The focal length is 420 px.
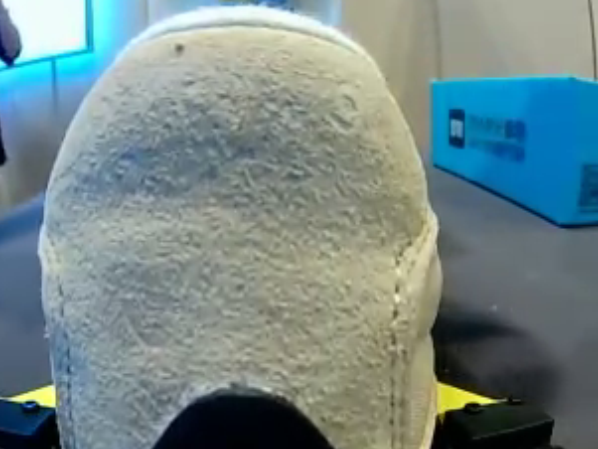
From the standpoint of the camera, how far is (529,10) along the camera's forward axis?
5.123 feet

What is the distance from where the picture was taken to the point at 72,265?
0.207 ft

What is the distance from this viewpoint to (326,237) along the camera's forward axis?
0.064 metres

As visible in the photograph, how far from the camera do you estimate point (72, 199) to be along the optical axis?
2.54 inches

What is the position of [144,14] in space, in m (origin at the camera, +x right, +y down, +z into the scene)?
(-0.717, -1.010, 1.718)

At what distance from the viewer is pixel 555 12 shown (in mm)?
1523

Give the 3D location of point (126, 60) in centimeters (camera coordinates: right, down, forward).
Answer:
(-3.0, -2.9, 6.4)

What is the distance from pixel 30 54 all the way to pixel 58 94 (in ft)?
0.834

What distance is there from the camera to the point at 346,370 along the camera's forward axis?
0.203 feet

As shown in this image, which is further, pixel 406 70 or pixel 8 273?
pixel 406 70

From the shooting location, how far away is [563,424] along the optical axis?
125 millimetres

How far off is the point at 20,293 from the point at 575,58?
2.183 m

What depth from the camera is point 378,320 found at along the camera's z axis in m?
0.065

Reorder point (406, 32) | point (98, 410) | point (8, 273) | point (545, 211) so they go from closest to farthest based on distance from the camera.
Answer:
1. point (98, 410)
2. point (8, 273)
3. point (545, 211)
4. point (406, 32)

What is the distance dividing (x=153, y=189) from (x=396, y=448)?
0.196 feet

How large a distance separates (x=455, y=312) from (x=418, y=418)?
0.161 metres

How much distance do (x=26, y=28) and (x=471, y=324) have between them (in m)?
2.148

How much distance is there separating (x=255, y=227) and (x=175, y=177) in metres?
0.015

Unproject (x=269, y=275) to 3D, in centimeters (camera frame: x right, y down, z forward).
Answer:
(-0.4, 0.8, 6.2)

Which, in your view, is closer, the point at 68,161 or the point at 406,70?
the point at 68,161

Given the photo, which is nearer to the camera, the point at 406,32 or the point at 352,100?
the point at 352,100

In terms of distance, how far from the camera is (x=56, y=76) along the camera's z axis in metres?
1.670

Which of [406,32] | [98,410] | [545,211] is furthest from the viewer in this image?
[406,32]
